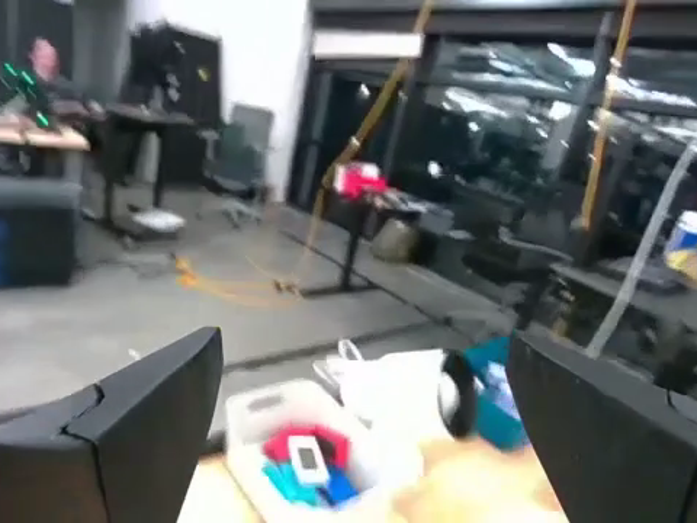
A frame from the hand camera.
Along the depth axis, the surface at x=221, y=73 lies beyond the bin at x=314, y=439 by 3.33 metres.
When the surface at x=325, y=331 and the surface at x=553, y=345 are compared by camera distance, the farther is the surface at x=325, y=331.
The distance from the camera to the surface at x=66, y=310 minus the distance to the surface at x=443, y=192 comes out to -1.72 metres.
